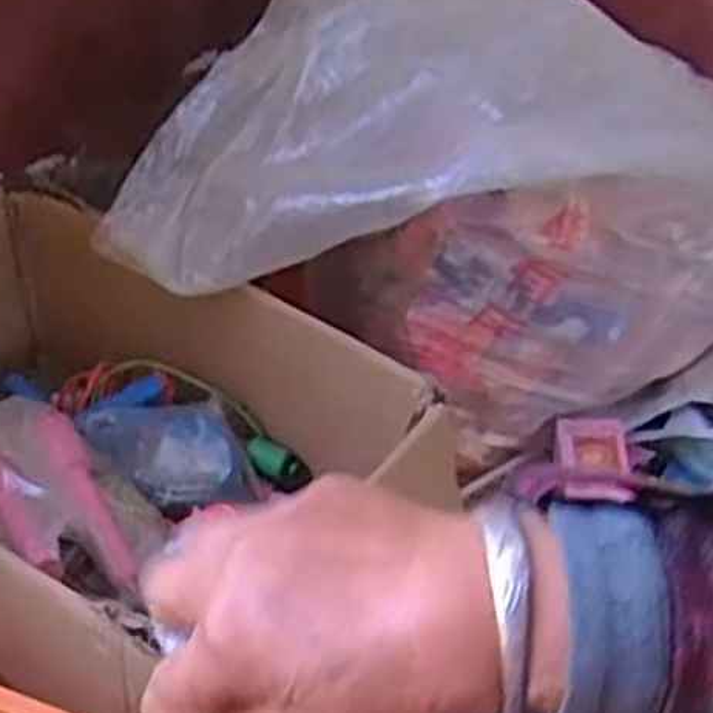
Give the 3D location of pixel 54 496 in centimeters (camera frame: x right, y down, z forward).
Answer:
(-24.3, 11.3, 90.2)

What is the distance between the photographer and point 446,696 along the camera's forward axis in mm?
302

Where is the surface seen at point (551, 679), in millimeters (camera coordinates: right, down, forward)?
(53, 88, 301)

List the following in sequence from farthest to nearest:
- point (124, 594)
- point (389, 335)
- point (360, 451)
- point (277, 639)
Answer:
point (389, 335) → point (360, 451) → point (124, 594) → point (277, 639)

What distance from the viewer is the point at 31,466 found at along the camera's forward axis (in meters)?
0.897

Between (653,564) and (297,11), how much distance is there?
2.684 ft

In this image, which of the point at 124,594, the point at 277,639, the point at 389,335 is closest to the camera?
the point at 277,639

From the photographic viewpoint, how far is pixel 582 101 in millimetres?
918

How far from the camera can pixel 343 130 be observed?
100.9 cm

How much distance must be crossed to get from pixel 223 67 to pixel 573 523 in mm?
808

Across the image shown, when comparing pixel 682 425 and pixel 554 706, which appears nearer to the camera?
pixel 554 706

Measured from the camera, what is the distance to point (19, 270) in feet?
3.904

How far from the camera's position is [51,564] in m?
0.844

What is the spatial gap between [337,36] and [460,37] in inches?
4.18

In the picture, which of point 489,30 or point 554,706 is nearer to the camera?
point 554,706

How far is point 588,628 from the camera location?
0.968 feet

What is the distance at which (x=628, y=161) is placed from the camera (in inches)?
34.99

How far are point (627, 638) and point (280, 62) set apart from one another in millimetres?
817

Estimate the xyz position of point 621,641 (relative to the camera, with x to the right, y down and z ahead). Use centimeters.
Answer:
(7.0, 7.6, 29.5)

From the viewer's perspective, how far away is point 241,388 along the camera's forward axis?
1099 mm

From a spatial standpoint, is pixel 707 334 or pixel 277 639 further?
pixel 707 334

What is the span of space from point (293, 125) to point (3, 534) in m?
0.429

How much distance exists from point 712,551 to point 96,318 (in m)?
0.950
